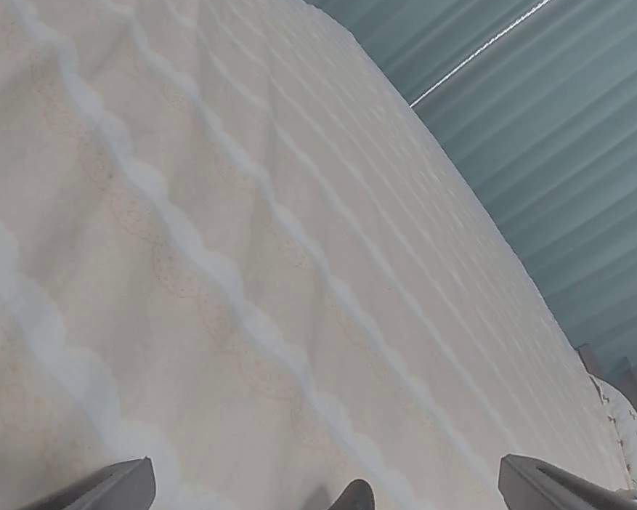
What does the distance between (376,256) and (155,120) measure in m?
0.188

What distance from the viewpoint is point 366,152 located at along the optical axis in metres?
0.441

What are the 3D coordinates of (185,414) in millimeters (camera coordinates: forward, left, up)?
(115, 45, -53)

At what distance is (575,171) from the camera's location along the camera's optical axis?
1.259 meters

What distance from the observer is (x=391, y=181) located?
454 millimetres

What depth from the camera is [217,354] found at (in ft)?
0.456

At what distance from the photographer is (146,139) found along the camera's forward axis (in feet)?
0.567

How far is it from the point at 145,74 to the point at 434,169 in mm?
670

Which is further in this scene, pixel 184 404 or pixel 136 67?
pixel 136 67

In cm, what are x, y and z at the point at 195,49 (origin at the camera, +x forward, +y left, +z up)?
(26.5, 9.4, 16.0)

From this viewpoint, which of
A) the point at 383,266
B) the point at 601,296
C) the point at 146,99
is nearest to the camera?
the point at 146,99

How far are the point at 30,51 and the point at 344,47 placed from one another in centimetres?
85.6

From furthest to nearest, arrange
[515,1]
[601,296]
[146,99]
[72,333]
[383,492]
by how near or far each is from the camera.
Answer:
[601,296], [515,1], [146,99], [383,492], [72,333]

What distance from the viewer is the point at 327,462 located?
14.8 centimetres

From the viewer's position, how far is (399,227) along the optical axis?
378 mm

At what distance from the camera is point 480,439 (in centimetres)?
26.5

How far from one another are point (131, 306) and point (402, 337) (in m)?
0.187

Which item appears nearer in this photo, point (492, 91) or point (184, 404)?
point (184, 404)

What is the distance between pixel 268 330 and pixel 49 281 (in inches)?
3.63

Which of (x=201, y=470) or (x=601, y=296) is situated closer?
(x=201, y=470)

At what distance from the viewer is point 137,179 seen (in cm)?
15.6

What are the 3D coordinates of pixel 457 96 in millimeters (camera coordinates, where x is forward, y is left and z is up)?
(1331, -523, 607)

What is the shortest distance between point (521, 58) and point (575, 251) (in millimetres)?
792
